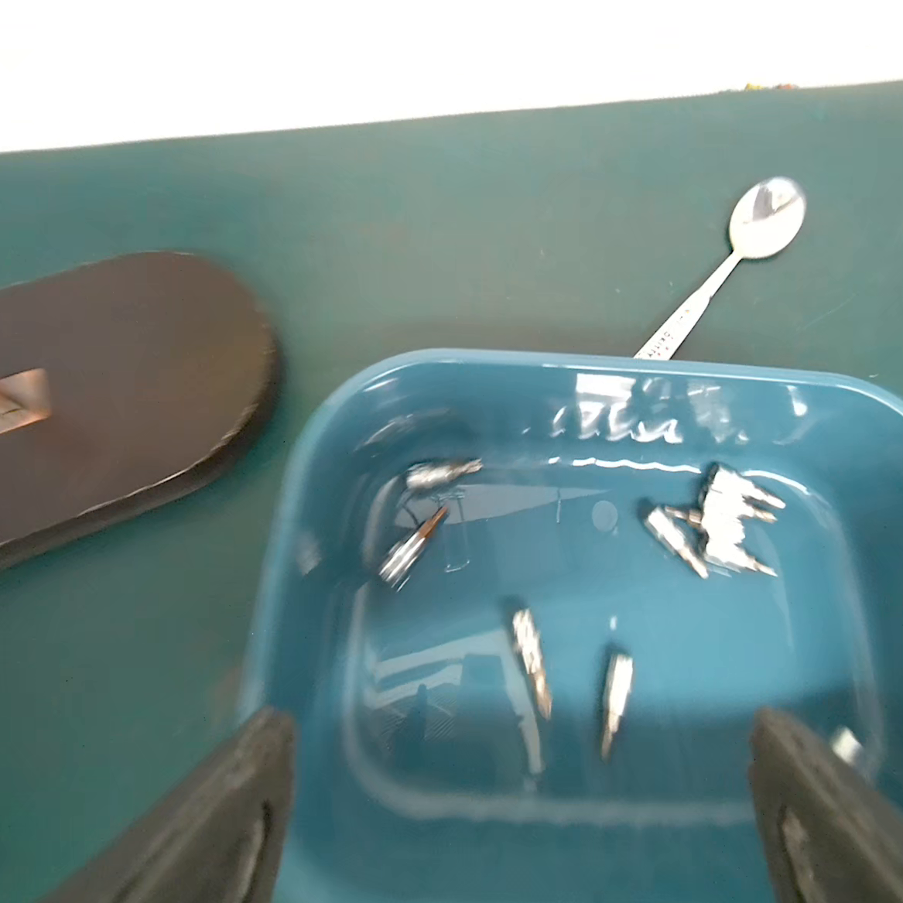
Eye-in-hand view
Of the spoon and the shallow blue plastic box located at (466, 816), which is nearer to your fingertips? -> The shallow blue plastic box
